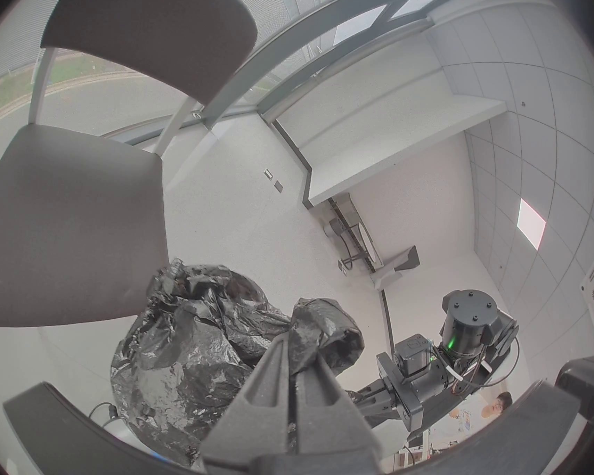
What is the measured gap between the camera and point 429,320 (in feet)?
9.90

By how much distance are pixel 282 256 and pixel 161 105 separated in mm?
1312

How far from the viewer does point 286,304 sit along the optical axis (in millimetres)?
1218

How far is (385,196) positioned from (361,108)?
4.899ft

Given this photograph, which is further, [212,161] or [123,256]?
[212,161]

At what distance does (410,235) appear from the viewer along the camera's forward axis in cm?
334.9

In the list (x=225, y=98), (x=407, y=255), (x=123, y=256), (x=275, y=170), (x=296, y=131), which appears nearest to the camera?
(x=123, y=256)

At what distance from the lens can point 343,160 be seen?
2453 mm

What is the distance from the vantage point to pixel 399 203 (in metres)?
2.98

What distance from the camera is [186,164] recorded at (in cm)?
95.4

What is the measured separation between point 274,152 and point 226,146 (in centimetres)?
90.6

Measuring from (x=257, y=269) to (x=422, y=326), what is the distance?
3.79 m

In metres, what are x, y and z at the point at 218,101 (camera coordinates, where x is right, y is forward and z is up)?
(-0.574, 1.091, 1.033)

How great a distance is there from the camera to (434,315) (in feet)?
9.86

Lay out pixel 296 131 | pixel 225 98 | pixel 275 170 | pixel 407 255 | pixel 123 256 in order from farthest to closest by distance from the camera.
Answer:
pixel 407 255 > pixel 296 131 > pixel 275 170 > pixel 225 98 > pixel 123 256

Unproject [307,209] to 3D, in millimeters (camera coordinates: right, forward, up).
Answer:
(129, 2272, 353)

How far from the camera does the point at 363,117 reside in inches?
92.50

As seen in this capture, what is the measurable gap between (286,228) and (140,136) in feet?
4.30

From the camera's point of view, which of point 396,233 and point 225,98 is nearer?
point 225,98

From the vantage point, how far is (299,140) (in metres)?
2.78

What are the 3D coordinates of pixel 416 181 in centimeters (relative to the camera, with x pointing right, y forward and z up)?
(203.8, 269.6, 95.2)

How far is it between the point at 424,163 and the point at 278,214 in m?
2.62

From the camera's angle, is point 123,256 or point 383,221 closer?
point 123,256
